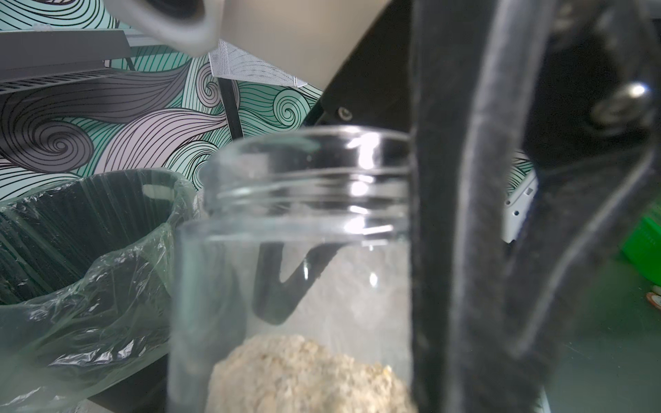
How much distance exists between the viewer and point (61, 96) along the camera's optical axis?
44.2 cm

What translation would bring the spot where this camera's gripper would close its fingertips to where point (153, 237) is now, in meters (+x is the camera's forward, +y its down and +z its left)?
(0.106, -0.029, 0.151)

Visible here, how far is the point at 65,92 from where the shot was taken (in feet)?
1.455

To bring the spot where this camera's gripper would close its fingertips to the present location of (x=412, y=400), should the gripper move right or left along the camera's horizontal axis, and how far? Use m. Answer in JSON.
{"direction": "right", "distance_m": 0.025}

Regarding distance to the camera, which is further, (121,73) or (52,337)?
(121,73)

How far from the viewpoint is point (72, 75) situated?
35.0 cm

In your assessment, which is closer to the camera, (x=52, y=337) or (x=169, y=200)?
(x=52, y=337)

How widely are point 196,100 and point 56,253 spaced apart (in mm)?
540

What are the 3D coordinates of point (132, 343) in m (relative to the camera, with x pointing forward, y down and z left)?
(0.210, 0.113, 0.176)

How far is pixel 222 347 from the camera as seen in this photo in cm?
10.6

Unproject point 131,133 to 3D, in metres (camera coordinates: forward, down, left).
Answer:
(0.560, -0.177, 0.471)

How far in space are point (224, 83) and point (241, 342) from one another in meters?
0.814

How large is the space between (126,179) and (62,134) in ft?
1.004

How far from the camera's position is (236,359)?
0.085 meters

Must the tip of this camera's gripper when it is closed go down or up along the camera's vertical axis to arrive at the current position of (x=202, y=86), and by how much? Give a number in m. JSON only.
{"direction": "up", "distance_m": 0.398}

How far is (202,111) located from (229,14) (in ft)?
2.486

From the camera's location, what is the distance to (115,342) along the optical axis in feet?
0.662

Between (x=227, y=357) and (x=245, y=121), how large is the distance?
817mm

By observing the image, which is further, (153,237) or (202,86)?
(202,86)

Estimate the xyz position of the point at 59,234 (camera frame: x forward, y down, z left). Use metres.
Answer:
(0.283, 0.027, 0.328)

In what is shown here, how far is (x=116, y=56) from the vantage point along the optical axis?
1.255ft

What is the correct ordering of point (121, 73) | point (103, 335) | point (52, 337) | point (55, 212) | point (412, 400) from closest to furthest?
point (412, 400), point (52, 337), point (103, 335), point (55, 212), point (121, 73)

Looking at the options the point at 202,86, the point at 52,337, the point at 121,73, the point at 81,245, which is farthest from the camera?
the point at 202,86

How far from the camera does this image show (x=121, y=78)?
0.517m

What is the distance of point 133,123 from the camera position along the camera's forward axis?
559 mm

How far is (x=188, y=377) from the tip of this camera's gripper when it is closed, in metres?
0.067

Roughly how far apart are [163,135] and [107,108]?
0.125 m
